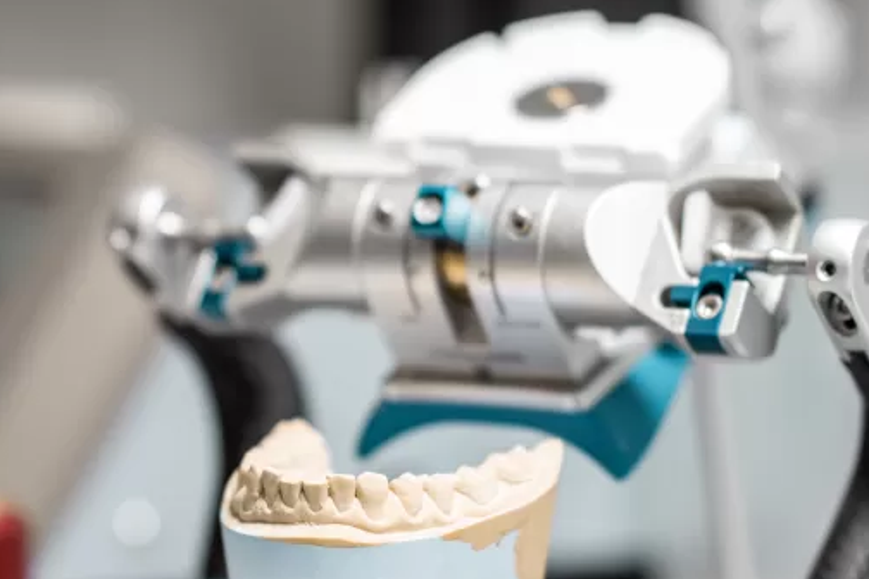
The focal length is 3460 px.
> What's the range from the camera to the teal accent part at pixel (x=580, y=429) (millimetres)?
I'd estimate 725 mm.
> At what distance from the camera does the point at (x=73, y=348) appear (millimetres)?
Roughly 974 mm.
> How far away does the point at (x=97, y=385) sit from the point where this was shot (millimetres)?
Close to 971 mm.
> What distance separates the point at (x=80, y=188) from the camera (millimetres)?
Roughly 1016 mm from the viewpoint.
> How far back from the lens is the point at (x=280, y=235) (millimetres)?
That's 752 mm.
